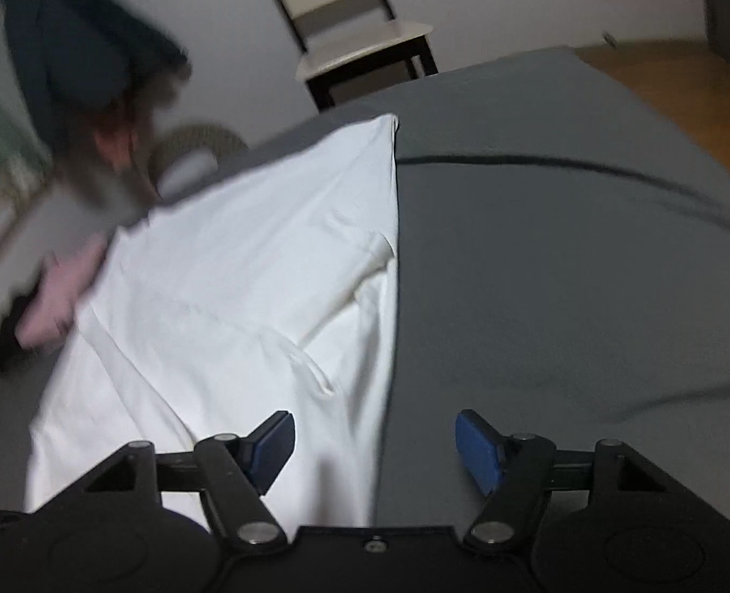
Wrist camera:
* **farther from camera (the point at x=461, y=557 vs the bed @ x=557, y=285):** The bed @ x=557, y=285.
* **more remote of the white garment @ x=241, y=296 and the small pink cloth @ x=61, y=296:** The small pink cloth.
* **nearer to lens (the point at x=127, y=281 / the point at x=111, y=97):** The point at x=127, y=281.
* **measured distance the bed @ x=557, y=285 to the small pink cloth @ x=61, y=296:** 58.7 centimetres.
